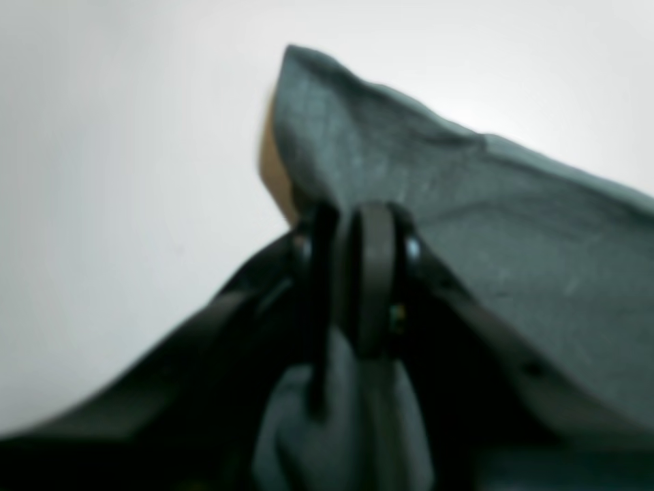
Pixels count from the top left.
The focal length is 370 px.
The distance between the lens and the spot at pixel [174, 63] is 14.3 centimeters.
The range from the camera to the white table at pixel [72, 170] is 13.5 centimeters.
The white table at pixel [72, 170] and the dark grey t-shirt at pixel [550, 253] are 17.0 centimeters apart.
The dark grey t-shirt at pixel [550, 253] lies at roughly 12.4 centimeters from the camera.
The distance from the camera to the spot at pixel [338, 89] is 13.1 centimeters.
